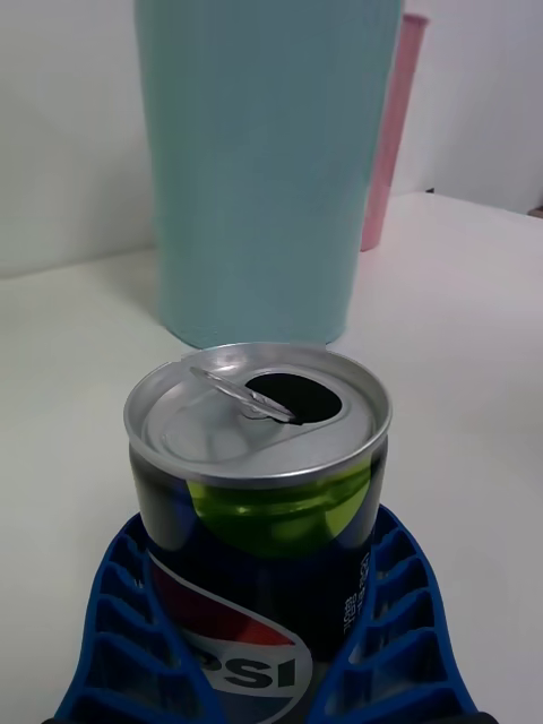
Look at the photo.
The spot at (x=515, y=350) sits 13.4 inches from the camera.
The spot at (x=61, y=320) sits 13.7 inches from the camera.
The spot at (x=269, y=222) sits 10.3 inches from the camera.
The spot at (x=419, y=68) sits 26.4 inches from the camera.
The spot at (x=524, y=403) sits 11.2 inches from the camera.
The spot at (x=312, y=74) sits 8.6 inches from the camera.
